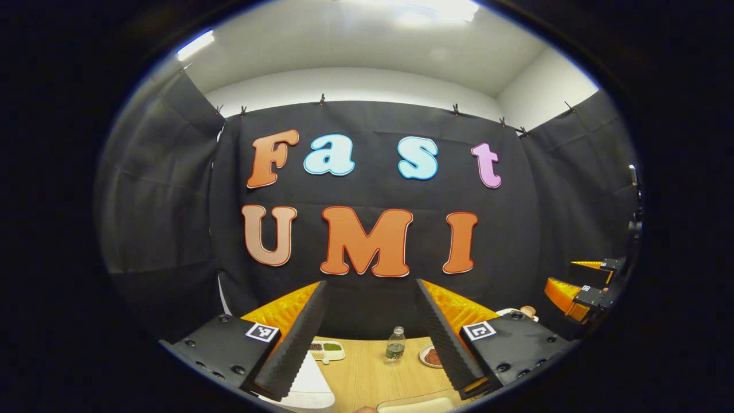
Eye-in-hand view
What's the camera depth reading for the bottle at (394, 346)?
The camera is separated from the bottle at (394, 346) by 38.5 cm.
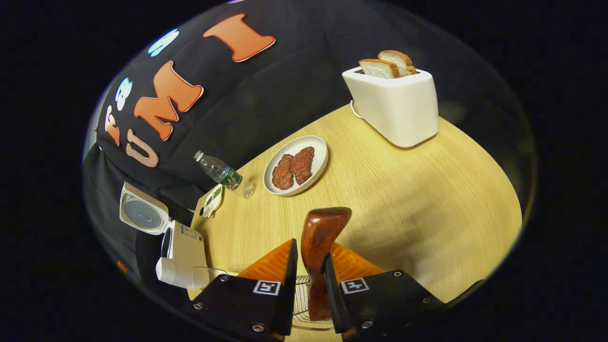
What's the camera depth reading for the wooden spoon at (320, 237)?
The camera is separated from the wooden spoon at (320, 237) by 9.7 cm.
